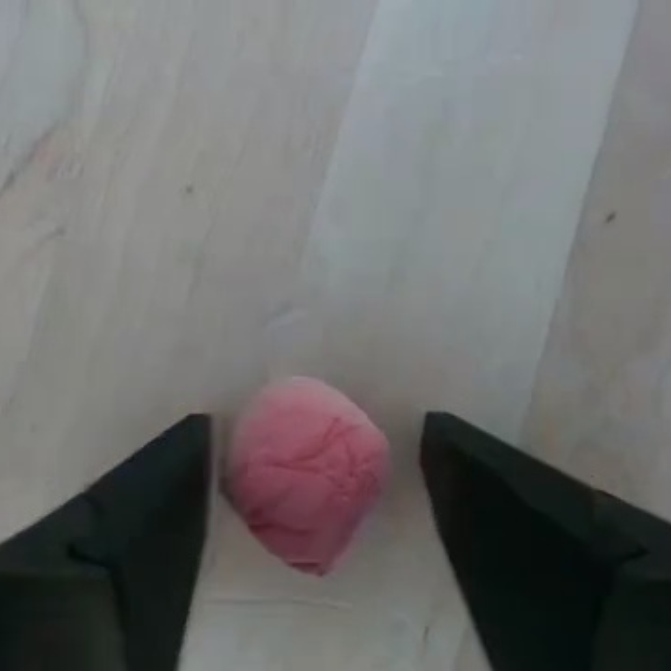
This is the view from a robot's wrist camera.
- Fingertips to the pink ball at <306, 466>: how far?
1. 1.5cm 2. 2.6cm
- 2
